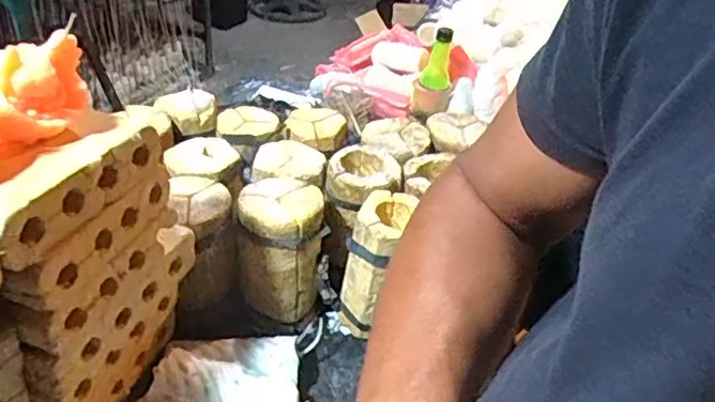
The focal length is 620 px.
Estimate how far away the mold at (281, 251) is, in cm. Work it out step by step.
Edge pixels: (280, 178), (287, 324)
True size ≈ 16.7 cm
Apparent size = √((287 - 280)² + (324 - 178)²) = 146 px
Distance = focal length × true size / apparent size = 620 × 16.7 / 146 = 70.9 cm
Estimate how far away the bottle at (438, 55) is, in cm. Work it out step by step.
Edge pixels: (439, 27), (436, 91)
True size ≈ 11.7 cm
Apparent size = √((439 - 436)² + (91 - 27)²) = 64 px
Distance = focal length × true size / apparent size = 620 × 11.7 / 64 = 113.3 cm
